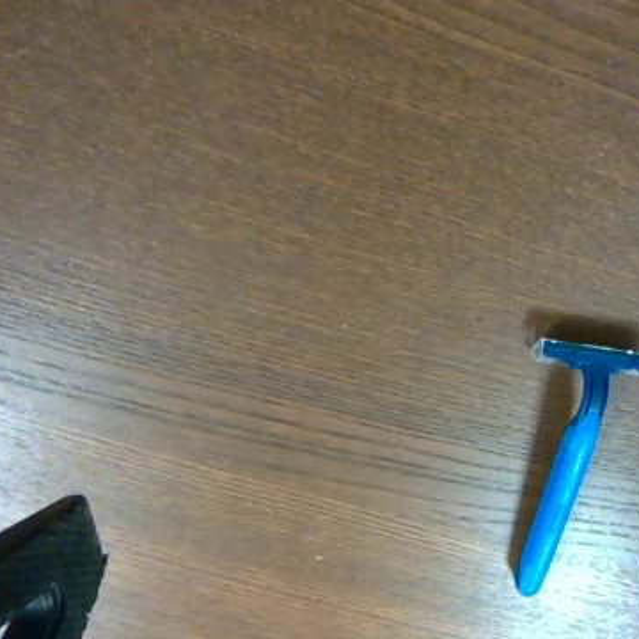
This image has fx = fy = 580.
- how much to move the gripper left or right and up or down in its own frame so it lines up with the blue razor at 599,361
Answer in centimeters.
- In the end effector's frame, pointing the fingers straight at the blue razor at 599,361 calls for a shift of 7.8 centimeters right and 3.0 centimeters down.
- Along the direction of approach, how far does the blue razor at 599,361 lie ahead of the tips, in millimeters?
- The remaining forward travel before the fingers are even with the blue razor at 599,361 is 107 millimeters.
